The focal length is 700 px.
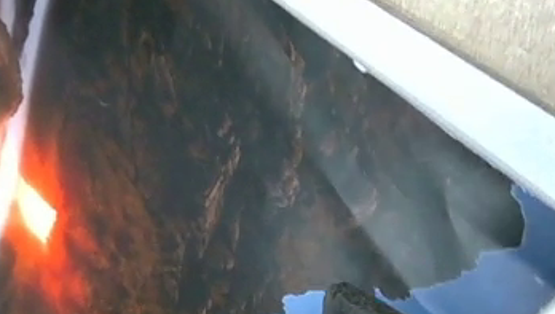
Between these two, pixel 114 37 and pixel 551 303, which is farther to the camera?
pixel 114 37

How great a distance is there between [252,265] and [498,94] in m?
0.094

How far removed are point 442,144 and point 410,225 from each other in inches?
0.92

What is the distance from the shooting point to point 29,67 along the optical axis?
292 mm

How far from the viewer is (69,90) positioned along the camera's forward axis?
276 millimetres

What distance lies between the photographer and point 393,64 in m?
0.185

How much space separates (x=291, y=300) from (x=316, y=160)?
0.046 m

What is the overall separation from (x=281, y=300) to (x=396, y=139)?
66mm

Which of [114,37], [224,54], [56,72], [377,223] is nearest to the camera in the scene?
[377,223]

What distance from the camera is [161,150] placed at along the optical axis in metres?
0.246

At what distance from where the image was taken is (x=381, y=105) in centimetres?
18.8

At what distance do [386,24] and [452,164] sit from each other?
3.9 cm

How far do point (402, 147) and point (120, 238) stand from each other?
0.131m

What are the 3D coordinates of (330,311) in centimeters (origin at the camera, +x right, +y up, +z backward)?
(1.1, -3.3, -14.9)

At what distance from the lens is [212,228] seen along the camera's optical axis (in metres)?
0.236

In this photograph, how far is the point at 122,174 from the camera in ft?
0.862

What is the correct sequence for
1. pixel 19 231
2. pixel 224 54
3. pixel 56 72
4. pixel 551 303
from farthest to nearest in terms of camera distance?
pixel 19 231
pixel 56 72
pixel 224 54
pixel 551 303

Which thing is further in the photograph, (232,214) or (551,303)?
(232,214)

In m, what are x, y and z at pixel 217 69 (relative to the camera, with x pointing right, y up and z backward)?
(-0.020, 0.028, -0.223)

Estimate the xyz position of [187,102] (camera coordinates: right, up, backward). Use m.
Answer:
(-0.031, 0.018, -0.234)

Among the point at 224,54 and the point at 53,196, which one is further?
the point at 53,196

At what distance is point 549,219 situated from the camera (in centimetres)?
16.6

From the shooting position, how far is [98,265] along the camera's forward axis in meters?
0.284
